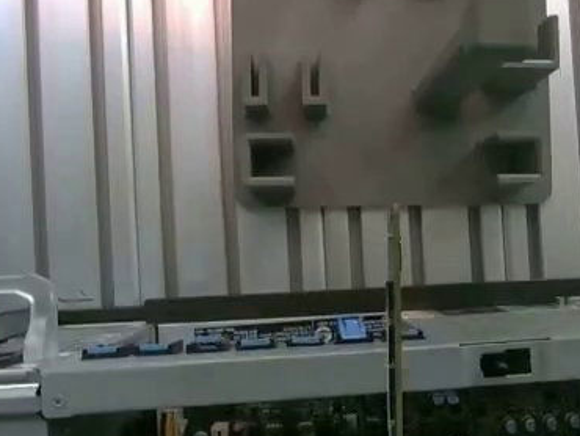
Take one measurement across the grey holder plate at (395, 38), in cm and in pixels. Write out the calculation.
Physical size ≈ 20.1 cm
Edges: (234, 39), (557, 33)
Apparent size = sqrt((557 - 234)^2 + (39 - 33)^2) = 323 px
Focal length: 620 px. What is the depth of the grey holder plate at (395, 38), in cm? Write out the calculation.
Depth = focal length * physical size / apparent size = 620 * 20.1 / 323 = 38.6 cm
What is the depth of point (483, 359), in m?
0.237
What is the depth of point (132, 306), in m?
0.392
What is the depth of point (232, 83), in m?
0.395
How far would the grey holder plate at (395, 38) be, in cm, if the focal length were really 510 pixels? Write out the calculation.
Depth = focal length * physical size / apparent size = 510 * 20.1 / 323 = 31.7 cm
